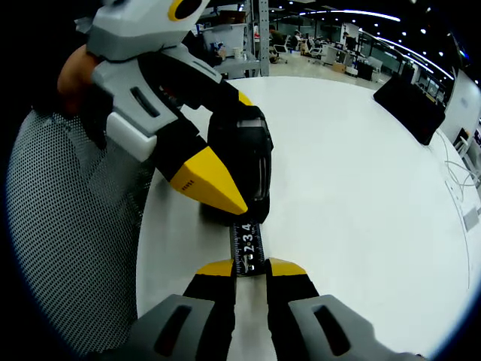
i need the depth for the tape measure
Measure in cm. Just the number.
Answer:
12.1
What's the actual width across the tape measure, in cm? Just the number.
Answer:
2.4
